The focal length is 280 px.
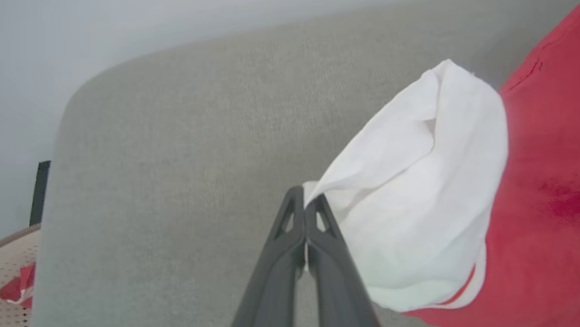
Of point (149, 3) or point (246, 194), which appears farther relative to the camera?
point (149, 3)

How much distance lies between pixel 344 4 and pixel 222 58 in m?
0.23

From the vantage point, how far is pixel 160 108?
0.35 m

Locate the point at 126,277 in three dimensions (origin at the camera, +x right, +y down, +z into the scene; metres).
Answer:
(-0.156, 0.108, 0.280)

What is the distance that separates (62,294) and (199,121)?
0.22m

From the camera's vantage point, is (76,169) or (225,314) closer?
(225,314)

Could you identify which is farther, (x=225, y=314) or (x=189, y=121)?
(x=189, y=121)

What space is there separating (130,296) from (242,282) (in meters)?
0.11

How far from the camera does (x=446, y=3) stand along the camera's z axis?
1.111 feet

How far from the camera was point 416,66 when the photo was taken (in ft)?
0.98

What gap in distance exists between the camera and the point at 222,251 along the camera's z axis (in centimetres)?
26.6

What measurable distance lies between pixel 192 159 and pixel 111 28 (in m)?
0.29

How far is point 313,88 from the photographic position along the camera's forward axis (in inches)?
12.34

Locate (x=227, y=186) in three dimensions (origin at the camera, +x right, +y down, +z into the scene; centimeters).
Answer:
(-6.2, 2.3, 28.8)

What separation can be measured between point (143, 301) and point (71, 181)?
17.3 centimetres

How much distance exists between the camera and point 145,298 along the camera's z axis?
0.27 meters

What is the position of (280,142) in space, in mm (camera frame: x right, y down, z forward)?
(-9, -22, 294)

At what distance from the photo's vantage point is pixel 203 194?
291 millimetres

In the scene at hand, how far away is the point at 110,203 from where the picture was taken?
31.3 centimetres

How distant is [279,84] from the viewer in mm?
325

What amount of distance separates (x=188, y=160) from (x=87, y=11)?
11.47 inches
